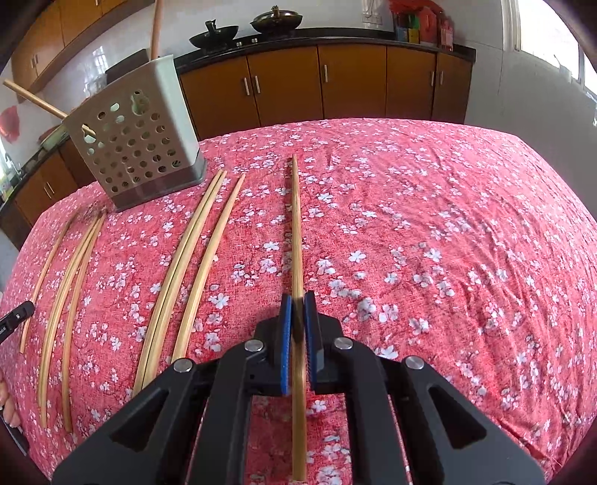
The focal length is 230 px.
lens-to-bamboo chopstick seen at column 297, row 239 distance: 16.0 cm.
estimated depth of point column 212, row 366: 7.2 cm.
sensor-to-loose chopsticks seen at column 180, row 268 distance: 15.0 cm.
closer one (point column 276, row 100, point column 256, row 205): Point column 256, row 205.
